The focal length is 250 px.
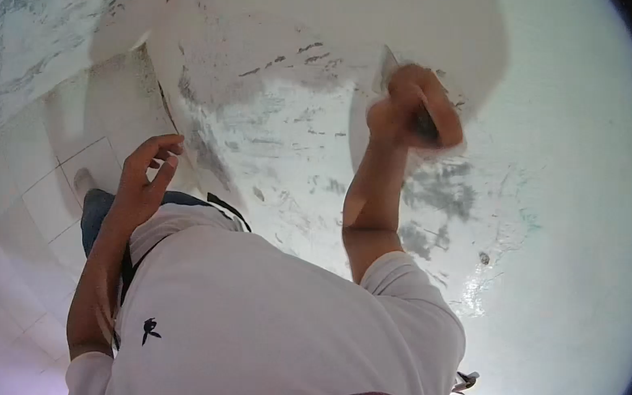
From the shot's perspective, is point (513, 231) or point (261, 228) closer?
point (513, 231)

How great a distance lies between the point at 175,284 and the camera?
22.5 cm

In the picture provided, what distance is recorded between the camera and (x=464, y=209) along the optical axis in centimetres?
38.2

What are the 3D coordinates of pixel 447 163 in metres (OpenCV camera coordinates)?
(0.219, -0.057, 0.370)

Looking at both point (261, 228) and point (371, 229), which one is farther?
point (261, 228)

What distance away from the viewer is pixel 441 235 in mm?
440

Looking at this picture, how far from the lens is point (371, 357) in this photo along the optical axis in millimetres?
175

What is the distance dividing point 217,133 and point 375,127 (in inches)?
29.22

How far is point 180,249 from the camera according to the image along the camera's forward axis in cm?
27.5

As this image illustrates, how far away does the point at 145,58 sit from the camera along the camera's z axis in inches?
35.27

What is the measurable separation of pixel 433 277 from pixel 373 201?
0.939 feet

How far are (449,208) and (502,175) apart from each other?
122 mm

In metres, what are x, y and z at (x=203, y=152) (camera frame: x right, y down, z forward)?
(-0.490, -0.201, 1.004)

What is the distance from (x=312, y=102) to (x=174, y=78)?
2.396 ft

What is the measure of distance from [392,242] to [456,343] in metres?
0.207

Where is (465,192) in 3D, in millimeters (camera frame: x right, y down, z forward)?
(255, -11, 369)

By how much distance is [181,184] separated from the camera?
1.280 m

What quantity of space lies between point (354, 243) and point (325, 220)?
0.267m

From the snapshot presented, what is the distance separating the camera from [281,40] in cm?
43.8

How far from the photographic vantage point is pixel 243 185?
892 millimetres
